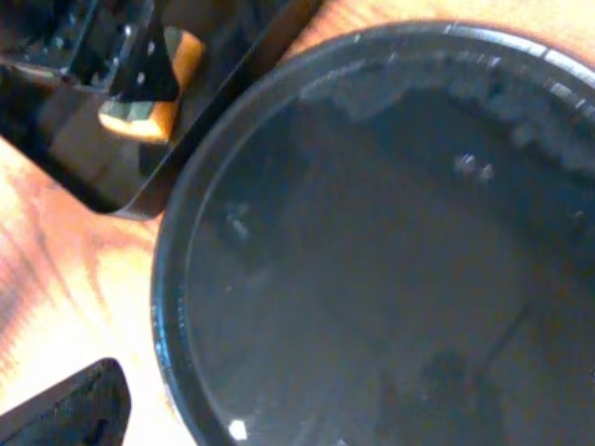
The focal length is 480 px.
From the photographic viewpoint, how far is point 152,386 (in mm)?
362

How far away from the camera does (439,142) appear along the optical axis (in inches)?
13.36

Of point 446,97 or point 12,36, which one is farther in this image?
point 446,97

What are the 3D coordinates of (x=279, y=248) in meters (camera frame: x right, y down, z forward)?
(-0.012, 0.018, 0.350)

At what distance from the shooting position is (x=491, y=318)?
0.29 metres

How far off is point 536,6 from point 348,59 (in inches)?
6.14

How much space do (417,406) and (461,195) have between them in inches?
5.65

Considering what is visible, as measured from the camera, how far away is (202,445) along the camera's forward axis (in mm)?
316

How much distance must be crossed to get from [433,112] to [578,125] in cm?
10.0

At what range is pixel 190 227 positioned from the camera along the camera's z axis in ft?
1.23

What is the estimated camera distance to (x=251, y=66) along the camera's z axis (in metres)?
0.39

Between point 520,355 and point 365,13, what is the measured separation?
0.30m

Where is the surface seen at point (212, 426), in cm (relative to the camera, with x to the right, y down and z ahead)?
(-5.5, 13.4, 32.4)

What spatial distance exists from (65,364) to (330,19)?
1.152 feet

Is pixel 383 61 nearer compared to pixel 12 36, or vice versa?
pixel 12 36

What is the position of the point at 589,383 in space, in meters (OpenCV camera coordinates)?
(0.174, 0.096, 0.267)

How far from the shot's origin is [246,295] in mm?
347

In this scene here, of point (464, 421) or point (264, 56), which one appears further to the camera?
point (264, 56)

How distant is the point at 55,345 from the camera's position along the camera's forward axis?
0.40 metres

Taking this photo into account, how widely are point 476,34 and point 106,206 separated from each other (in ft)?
1.06

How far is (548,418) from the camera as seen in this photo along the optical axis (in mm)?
268
